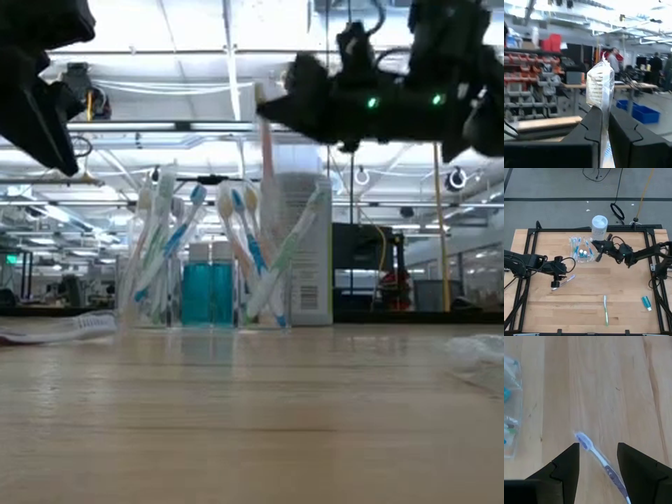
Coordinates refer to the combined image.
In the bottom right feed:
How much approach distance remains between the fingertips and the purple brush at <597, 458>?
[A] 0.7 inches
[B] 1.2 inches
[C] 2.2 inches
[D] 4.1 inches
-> [D]
